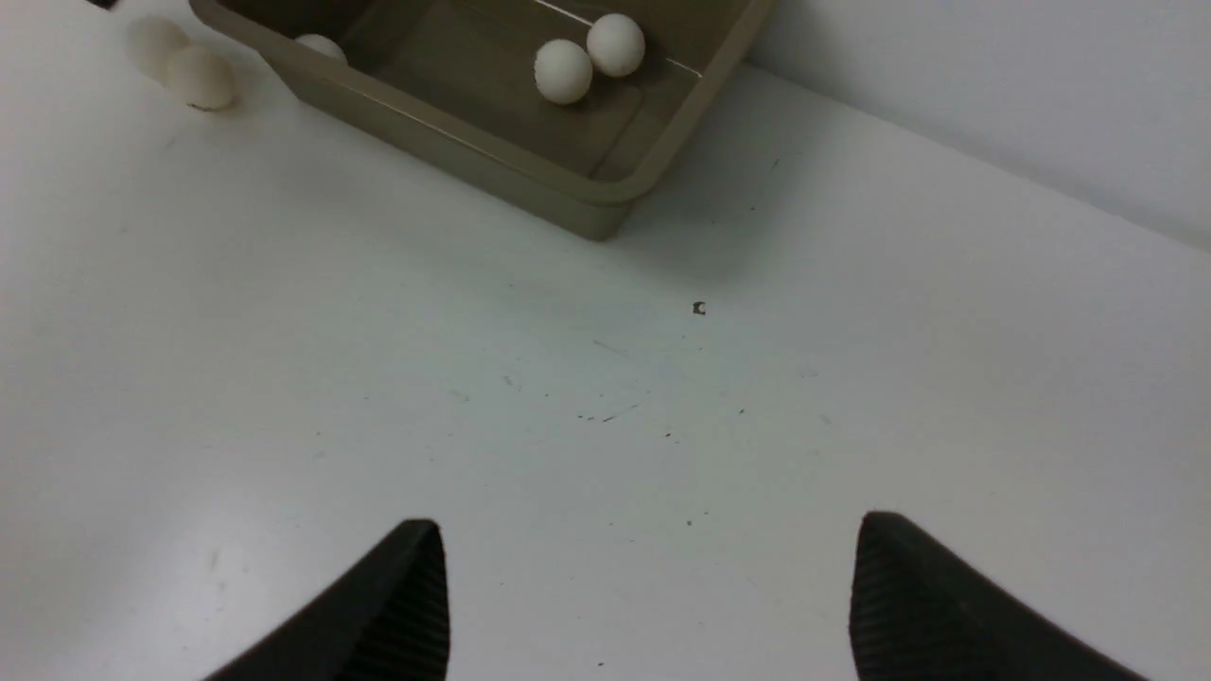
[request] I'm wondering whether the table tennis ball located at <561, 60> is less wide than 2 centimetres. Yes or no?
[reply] no
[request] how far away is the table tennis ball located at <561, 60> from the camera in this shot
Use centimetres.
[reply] The camera is 56.3 centimetres from the table tennis ball located at <561, 60>.
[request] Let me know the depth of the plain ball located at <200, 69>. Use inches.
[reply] The camera is 21.8 inches from the plain ball located at <200, 69>.
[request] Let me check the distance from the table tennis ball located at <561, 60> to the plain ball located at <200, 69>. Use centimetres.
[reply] It comes to 23.2 centimetres.
